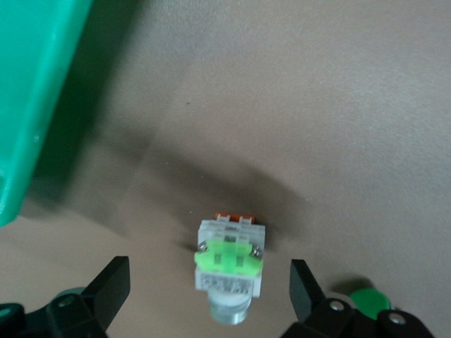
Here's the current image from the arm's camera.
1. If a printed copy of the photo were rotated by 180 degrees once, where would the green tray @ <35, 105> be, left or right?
right
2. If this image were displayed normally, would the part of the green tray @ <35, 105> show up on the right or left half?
left
